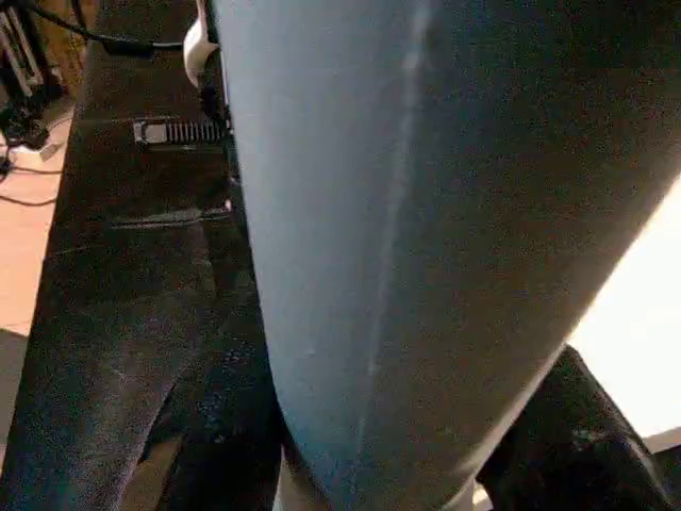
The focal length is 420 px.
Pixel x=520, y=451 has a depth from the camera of 2.9 inches.
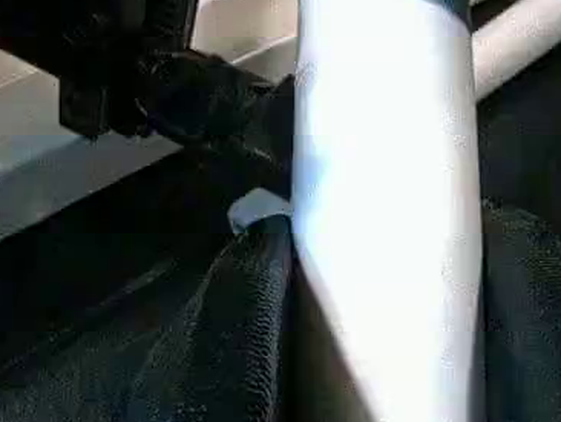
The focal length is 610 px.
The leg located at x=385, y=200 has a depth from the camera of 3.7 inches.
